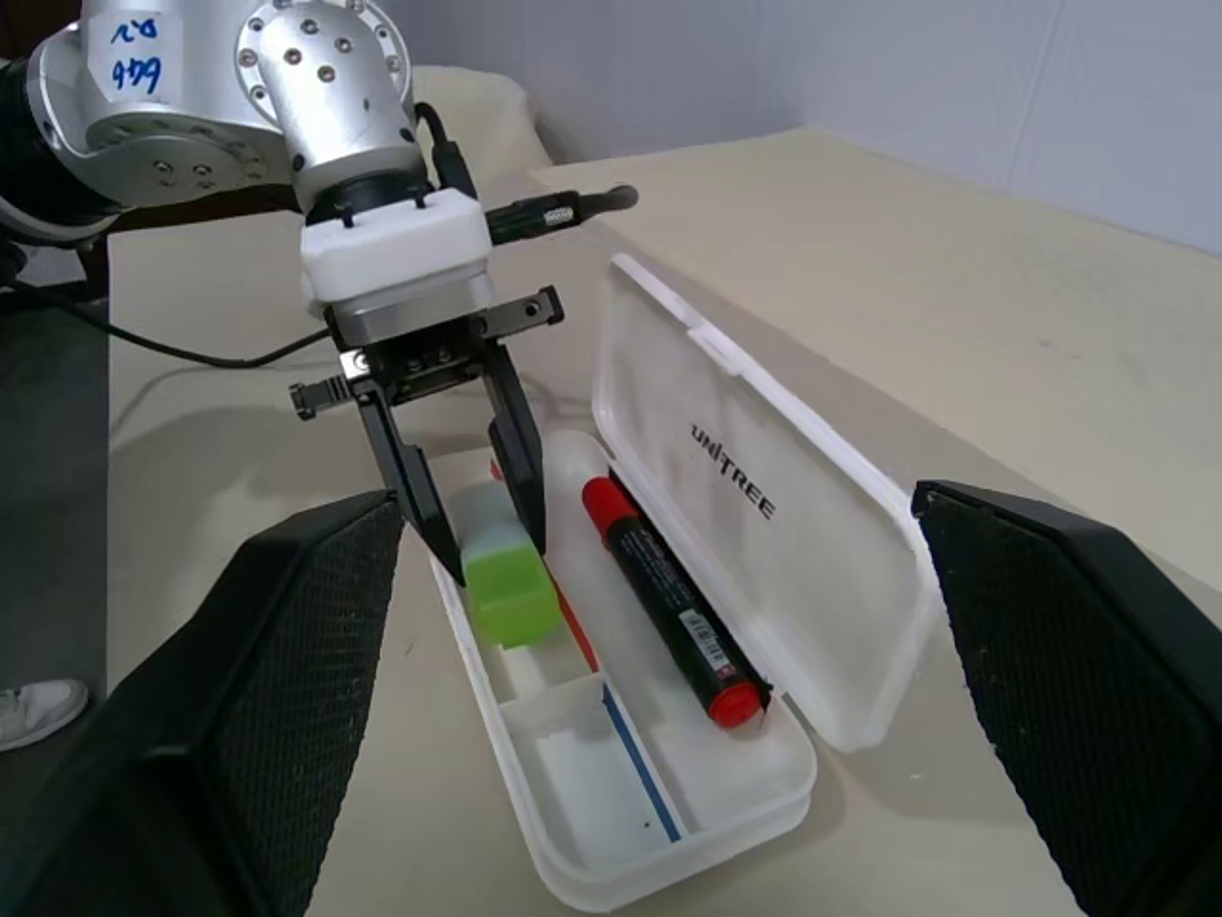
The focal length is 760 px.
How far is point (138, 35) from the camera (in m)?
0.239
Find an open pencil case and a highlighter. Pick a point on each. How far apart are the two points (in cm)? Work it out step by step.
Open pencil case: at (629, 822), depth ≈ 21.6 cm
Highlighter: at (508, 585), depth ≈ 25.8 cm
Difference in the image plane ≈ 7.3 cm
Depth difference = 25.8 − 21.6 = 4.2 cm
Total distance = √(difference in the image plane² + depth difference²) = √(7.3² + 4.2²) = 8.4 cm
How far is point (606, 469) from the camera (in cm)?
34.6
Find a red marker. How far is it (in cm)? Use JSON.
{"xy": [663, 597], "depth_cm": 26.1}
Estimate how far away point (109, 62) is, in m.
0.240
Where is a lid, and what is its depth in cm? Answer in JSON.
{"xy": [764, 480], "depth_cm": 24.5}
